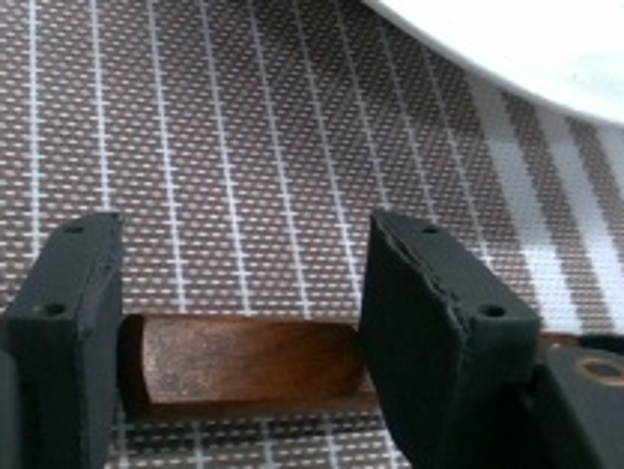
Query: how far apart the surface at column 70, row 398 and the surface at column 273, row 141
A rough figure will do.
Result: 0.08 m
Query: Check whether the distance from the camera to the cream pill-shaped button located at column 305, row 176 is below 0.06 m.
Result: No cream pill-shaped button in view, so I can't say.
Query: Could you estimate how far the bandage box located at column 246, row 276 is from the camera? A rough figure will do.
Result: This image doesn't seem to have a bandage box in it.
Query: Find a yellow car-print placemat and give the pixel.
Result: There isn't a yellow car-print placemat in this view.
Query: How far is the surface at column 329, row 219 away from the surface at column 497, row 7? A rough figure will do.
Result: Close to 0.09 m.
Query: Locate a striped placemat and estimate the distance from the camera (meters).
Result: column 19, row 141, 0.11 m
